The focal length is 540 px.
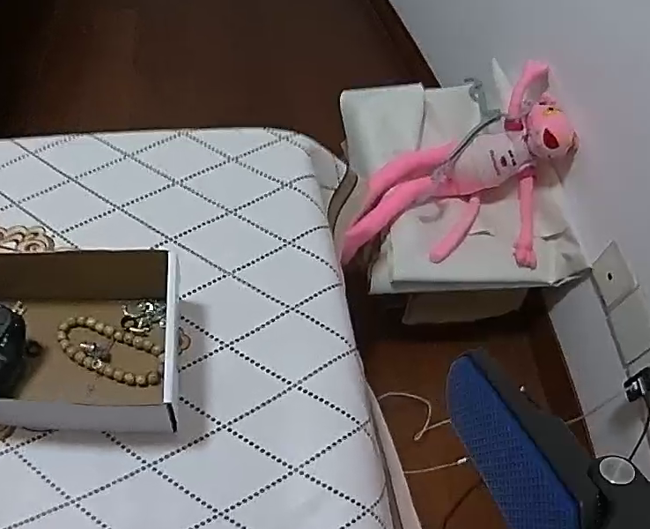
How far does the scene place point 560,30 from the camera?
30.54 inches

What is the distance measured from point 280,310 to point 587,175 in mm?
594

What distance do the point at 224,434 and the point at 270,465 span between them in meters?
0.04

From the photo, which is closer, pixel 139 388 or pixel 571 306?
pixel 139 388

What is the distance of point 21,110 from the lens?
3.661 ft

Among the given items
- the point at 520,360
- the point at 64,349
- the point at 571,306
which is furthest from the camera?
the point at 520,360

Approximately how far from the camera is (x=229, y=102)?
4.057ft

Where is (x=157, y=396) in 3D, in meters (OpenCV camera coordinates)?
(-0.124, 0.103, 0.393)

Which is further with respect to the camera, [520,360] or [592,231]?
[520,360]

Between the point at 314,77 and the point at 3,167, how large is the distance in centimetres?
98.5

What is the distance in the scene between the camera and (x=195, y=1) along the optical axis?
146.2cm

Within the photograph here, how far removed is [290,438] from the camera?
0.40 meters

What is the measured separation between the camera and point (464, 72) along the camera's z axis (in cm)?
112.2

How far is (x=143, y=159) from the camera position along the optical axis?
0.52 meters

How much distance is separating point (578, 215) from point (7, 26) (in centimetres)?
155.1

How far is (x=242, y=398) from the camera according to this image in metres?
0.41

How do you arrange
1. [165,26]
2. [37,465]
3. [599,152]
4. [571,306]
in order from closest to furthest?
[37,465], [599,152], [571,306], [165,26]

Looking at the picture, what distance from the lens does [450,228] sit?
2.837ft

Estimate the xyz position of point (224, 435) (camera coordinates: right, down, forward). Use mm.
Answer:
(-71, 129, 390)

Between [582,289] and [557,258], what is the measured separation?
0.225 feet

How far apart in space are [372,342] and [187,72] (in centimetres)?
81.6

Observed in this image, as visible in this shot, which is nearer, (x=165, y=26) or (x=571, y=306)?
(x=571, y=306)

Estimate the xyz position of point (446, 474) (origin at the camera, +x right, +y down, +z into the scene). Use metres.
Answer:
(0.207, 0.343, 0.831)
